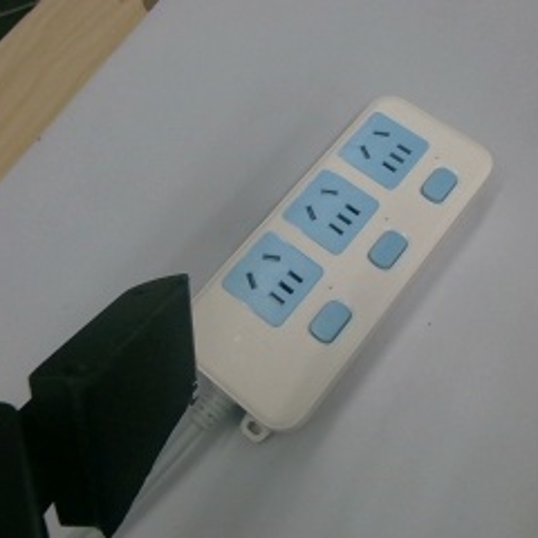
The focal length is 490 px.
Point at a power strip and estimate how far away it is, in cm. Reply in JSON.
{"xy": [294, 301], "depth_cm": 21.3}
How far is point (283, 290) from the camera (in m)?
0.215
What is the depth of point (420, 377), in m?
0.230
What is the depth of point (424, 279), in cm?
24.6
